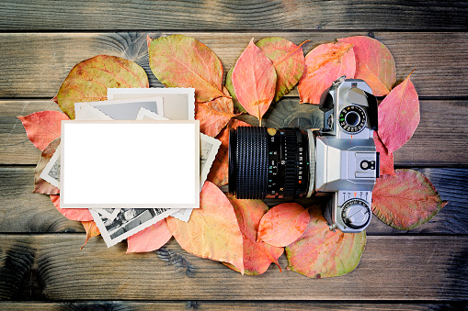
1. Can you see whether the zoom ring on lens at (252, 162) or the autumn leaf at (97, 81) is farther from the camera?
the autumn leaf
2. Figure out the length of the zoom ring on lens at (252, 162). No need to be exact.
6 cm
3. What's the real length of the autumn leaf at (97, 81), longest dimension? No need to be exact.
9 cm
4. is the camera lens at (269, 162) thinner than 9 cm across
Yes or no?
yes
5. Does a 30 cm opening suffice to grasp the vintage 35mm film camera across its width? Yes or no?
yes
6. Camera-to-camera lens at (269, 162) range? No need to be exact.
35 cm
